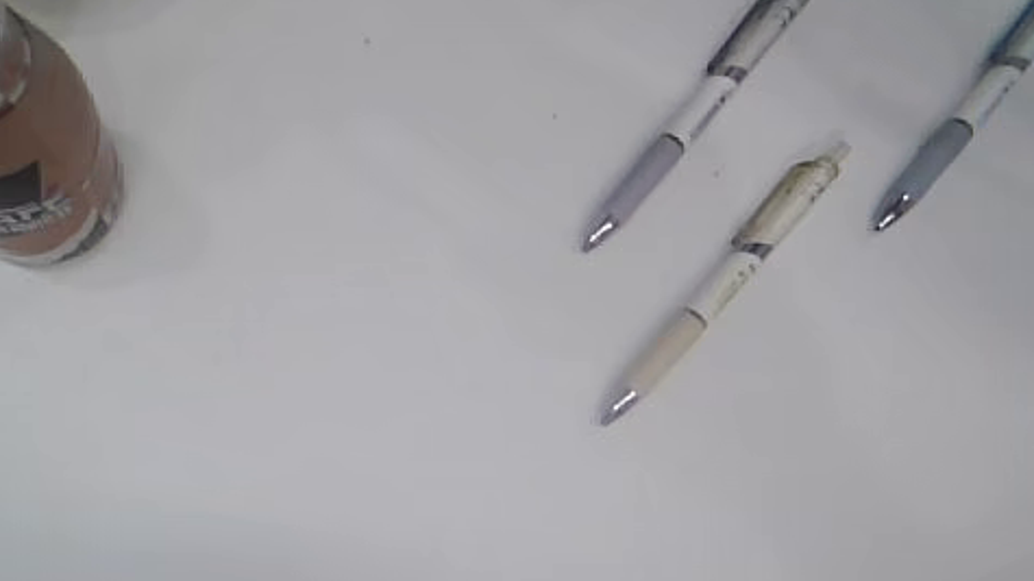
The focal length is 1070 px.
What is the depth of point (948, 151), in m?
0.43
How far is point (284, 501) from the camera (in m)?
0.39
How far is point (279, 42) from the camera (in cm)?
40.8
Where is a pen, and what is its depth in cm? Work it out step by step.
Pixel: (808, 181)
Endpoints: (602, 424), (838, 144)
Span in the image = √((838 − 602)² + (424 − 144)²) = 366 px
True span ≈ 15.0 cm
Depth = focal length × true span ÷ span in the image = 1070 × 15.0 ÷ 366 = 43.9 cm
